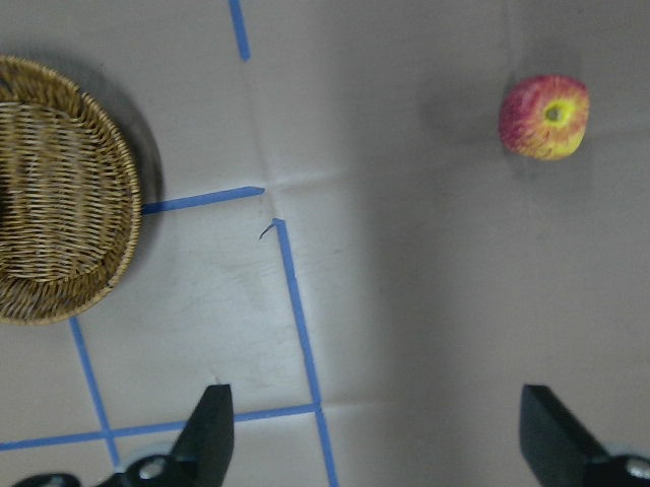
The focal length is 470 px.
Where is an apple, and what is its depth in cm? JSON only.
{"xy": [544, 111], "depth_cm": 39.5}
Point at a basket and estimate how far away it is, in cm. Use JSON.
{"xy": [71, 205], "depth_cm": 48.2}
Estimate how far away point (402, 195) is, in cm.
48.0
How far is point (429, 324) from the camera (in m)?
0.50
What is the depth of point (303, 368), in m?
0.52
